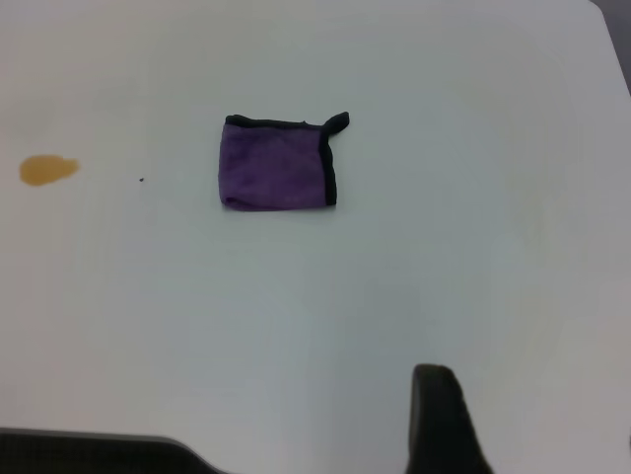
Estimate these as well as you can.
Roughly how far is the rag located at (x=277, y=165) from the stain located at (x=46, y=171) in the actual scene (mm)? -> Approximately 226 mm.
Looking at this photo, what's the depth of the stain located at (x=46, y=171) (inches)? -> Approximately 23.3 in.
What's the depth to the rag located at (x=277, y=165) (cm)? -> Approximately 58.9 cm.
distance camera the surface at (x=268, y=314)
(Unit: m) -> Approximately 0.517 m.
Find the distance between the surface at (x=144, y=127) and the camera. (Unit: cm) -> Approximately 62.7 cm.
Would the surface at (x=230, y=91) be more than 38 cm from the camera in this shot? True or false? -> True.
